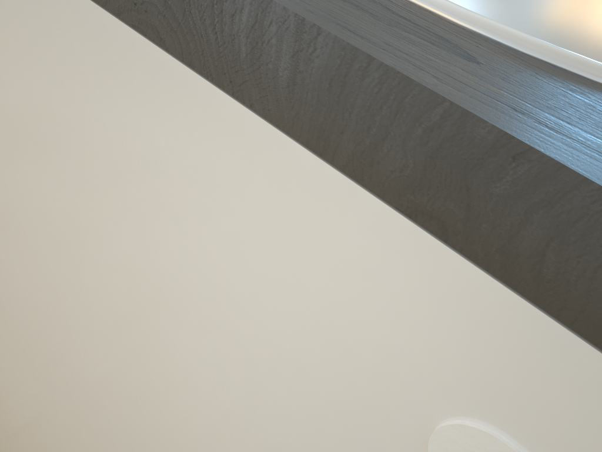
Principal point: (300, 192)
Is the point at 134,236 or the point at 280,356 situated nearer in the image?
the point at 280,356

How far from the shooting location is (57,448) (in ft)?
1.77

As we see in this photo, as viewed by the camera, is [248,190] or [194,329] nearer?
[248,190]

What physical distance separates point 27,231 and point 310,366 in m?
0.26

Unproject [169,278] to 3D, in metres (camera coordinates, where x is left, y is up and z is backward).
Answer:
(0.07, -0.04, -0.27)

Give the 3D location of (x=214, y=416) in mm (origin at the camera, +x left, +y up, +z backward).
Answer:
(49, -127, -295)

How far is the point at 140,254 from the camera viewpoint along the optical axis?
0.28 meters

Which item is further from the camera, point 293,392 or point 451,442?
point 293,392

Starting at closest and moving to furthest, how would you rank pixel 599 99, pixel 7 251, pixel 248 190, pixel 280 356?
pixel 599 99 < pixel 248 190 < pixel 280 356 < pixel 7 251

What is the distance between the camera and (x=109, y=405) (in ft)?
1.30

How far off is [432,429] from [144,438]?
26 cm

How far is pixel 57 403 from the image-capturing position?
48 centimetres

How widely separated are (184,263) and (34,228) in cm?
17

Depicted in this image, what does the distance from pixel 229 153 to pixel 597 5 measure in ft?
1.46

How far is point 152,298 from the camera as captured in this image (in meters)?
0.29

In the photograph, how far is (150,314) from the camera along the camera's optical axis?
0.30m

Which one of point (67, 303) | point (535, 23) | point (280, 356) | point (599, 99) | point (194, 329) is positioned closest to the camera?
point (599, 99)

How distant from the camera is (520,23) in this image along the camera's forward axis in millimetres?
526

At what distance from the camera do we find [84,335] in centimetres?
38

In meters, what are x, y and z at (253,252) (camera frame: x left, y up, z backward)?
(0.02, -0.03, -0.22)

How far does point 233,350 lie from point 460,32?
0.18 meters

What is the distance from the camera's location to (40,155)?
0.31 metres

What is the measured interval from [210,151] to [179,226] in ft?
0.17
